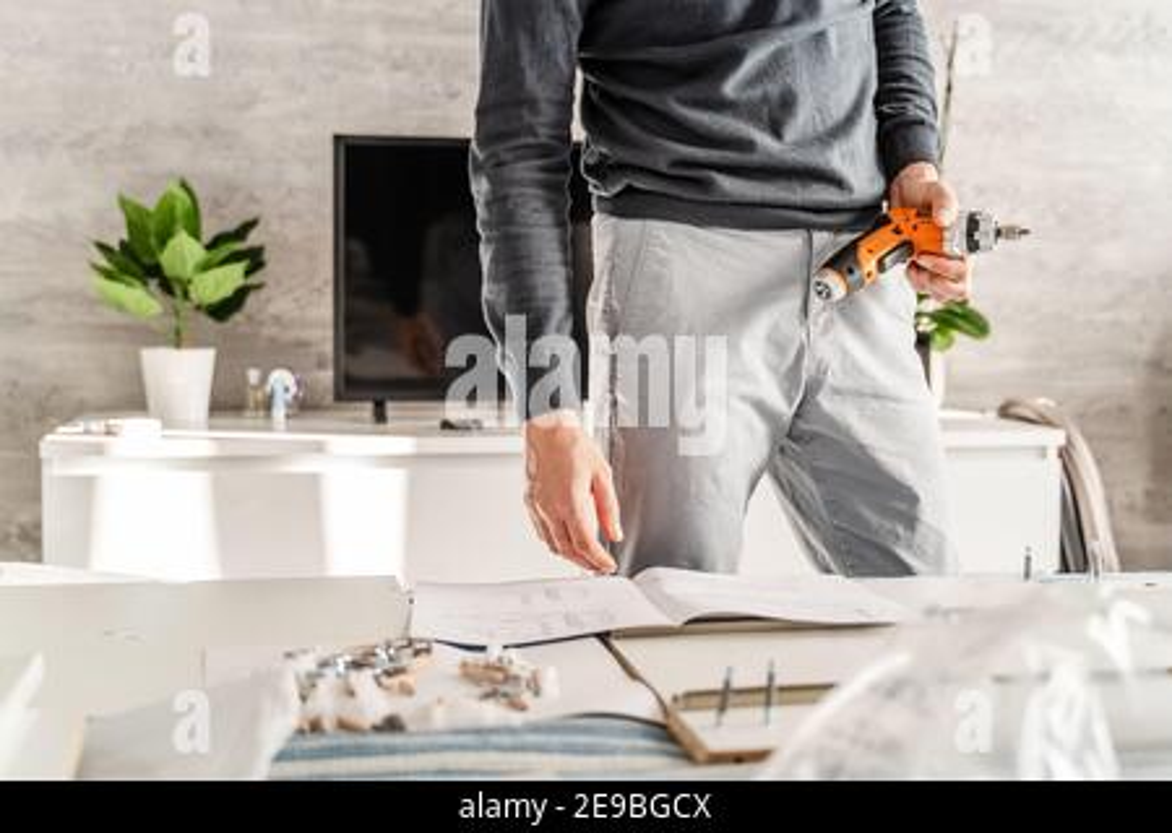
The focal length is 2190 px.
Operator: delta depth the white flower pot @ [178, 383] vs the cordless electric screwdriver @ [907, 245]? Answer in m. Round it. Format: JSON
Robot: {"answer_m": 1.4}
Operator: The open booklet @ [631, 605] or the white cabinet @ [425, 503], farther from camera? Format: JSON
Robot: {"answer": "white cabinet"}
Operator: Range to the point at [1142, 376]? Answer in m. Round it. Format: JSON
Robot: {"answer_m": 4.4}
Operator: Which is more close to camera, the point at [641, 537] or the point at [358, 488]? Format: JSON
Robot: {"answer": "point at [641, 537]"}
Operator: Checking: how far is the point at [527, 147] from my camera right now? Answer in m. Round it. Format: JSON
Robot: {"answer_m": 2.4}
Operator: How far do you reckon the open booklet @ [631, 605] is from the white flower pot @ [178, 383]? Answer in m. Round it. Format: JSON
Robot: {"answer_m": 1.9}
